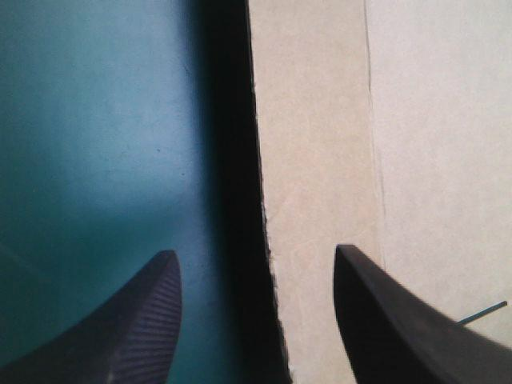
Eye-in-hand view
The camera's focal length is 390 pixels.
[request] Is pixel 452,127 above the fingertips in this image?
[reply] Yes
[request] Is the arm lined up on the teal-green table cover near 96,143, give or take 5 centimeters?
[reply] No
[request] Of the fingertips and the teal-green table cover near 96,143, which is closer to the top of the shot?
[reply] The teal-green table cover near 96,143
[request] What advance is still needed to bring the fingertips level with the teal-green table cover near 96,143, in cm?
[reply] 6.0 centimeters
